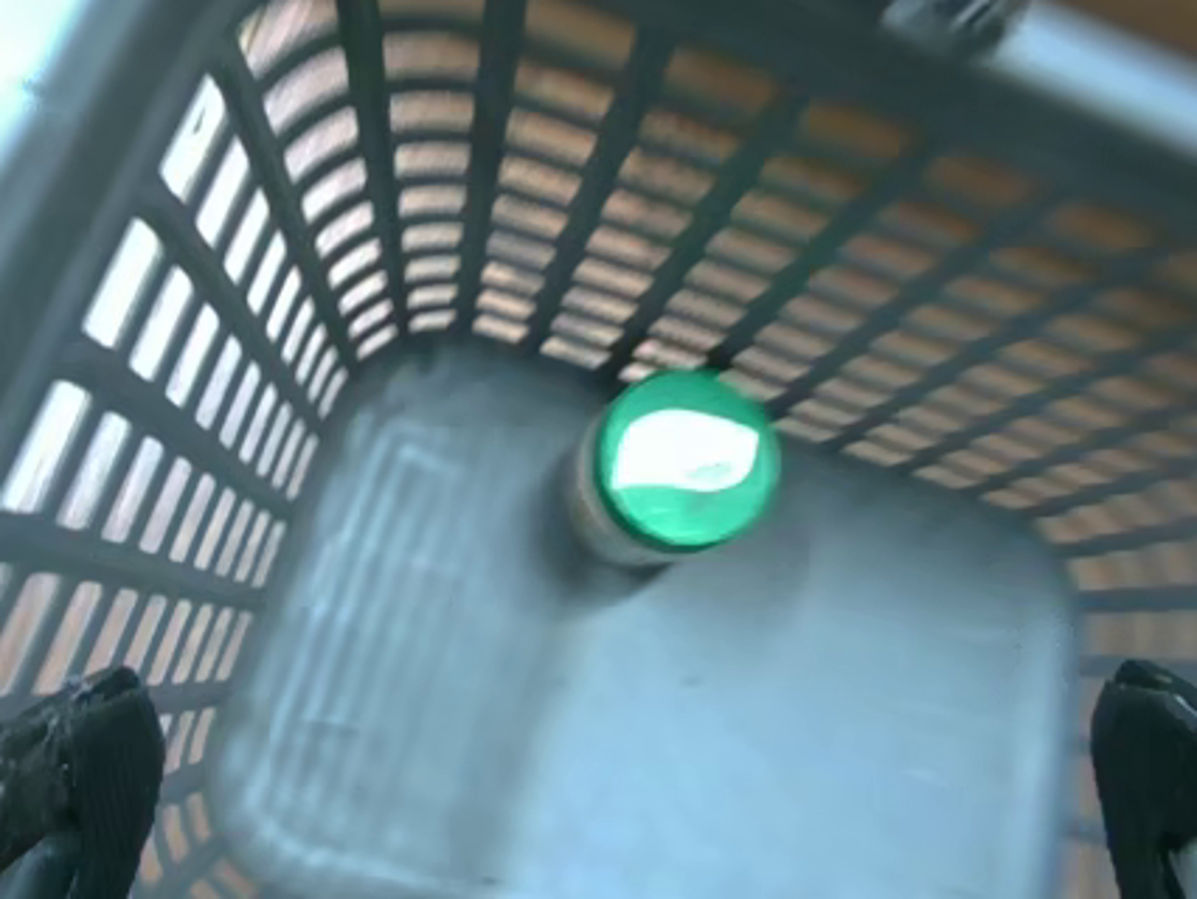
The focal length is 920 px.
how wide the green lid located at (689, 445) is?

about 0.065 m

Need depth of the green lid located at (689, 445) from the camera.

about 0.325 m

